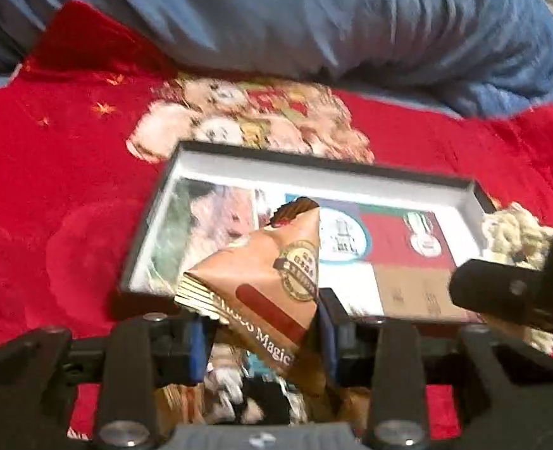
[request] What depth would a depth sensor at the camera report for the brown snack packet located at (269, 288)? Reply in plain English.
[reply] The brown snack packet located at (269, 288) sits about 13.3 cm away.
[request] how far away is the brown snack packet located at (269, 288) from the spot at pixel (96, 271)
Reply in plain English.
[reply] The distance is about 23.7 cm.
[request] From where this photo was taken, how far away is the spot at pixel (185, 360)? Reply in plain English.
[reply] Depth: 10.5 cm.
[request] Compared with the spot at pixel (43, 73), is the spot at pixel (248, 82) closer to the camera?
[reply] No
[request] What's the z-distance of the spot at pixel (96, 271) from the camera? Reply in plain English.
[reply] It's about 33.0 cm away.
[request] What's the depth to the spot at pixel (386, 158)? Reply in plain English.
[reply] The spot at pixel (386, 158) sits about 58.0 cm away.
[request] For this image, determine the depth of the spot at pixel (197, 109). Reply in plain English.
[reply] 59.6 cm, roughly.
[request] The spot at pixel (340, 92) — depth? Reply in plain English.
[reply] Somewhere near 74.0 cm.
